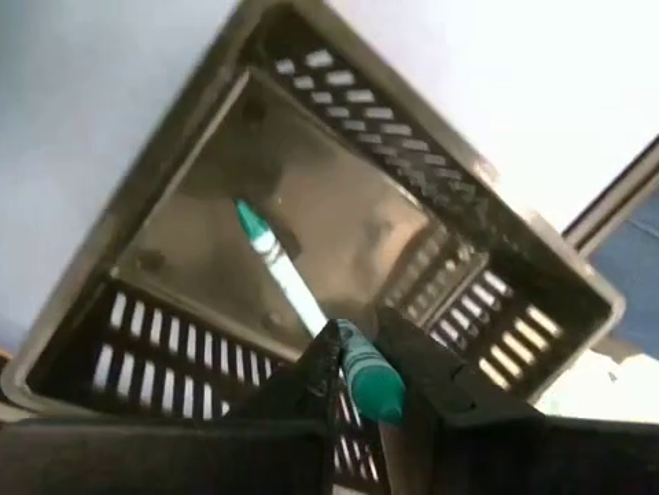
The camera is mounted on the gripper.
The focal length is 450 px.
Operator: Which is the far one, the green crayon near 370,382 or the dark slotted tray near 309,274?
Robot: The dark slotted tray lies farther out.
